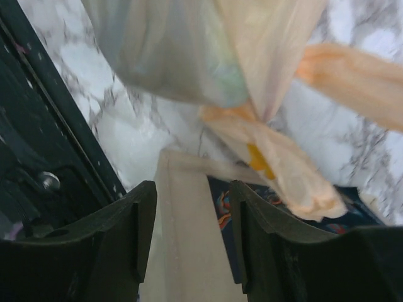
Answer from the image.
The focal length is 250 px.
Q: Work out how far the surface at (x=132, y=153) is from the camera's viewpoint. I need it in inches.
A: Roughly 11.7 inches
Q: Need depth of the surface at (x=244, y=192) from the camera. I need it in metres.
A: Roughly 0.117 metres
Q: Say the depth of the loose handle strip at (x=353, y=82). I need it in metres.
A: Roughly 0.163 metres
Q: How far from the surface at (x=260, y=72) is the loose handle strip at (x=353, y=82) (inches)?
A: Roughly 2.4 inches
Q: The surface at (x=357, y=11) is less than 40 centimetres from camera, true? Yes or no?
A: Yes
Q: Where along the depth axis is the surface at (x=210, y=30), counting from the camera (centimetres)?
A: Roughly 13.5 centimetres
